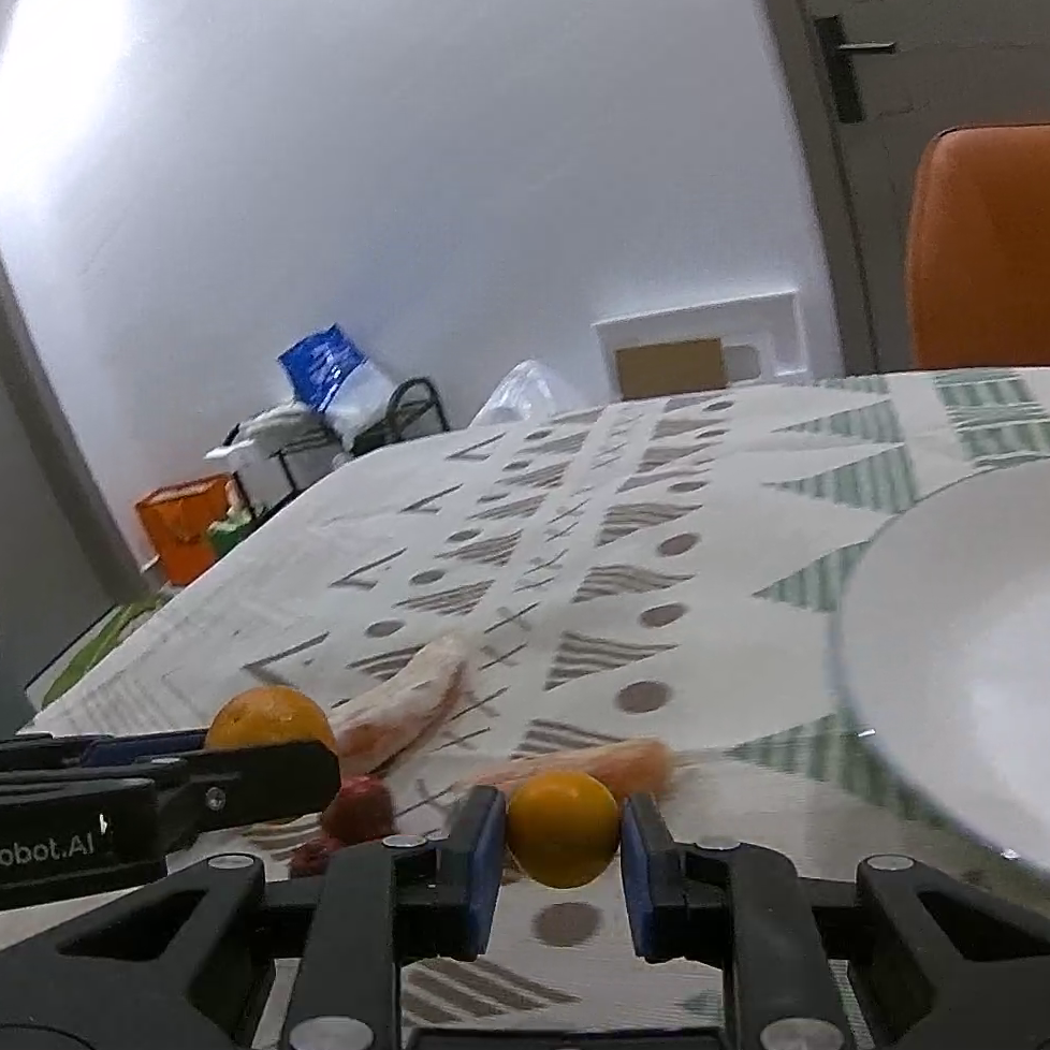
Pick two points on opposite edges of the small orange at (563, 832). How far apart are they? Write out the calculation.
True size: about 1.9 cm
Edge pixels: (563, 771), (563, 888)
Size in pixels = 888 - 771 = 117 px
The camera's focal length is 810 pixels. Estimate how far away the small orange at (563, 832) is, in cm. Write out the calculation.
Depth = focal length * true size / size in pixels = 810 * 1.9 / 117 = 13.2 cm
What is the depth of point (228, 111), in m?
1.637
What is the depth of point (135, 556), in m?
2.580
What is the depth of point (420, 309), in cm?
183.9
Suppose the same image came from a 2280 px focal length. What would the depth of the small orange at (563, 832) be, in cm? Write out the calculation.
Depth = focal length * true size / size in pixels = 2280 * 1.9 / 117 = 37.0 cm
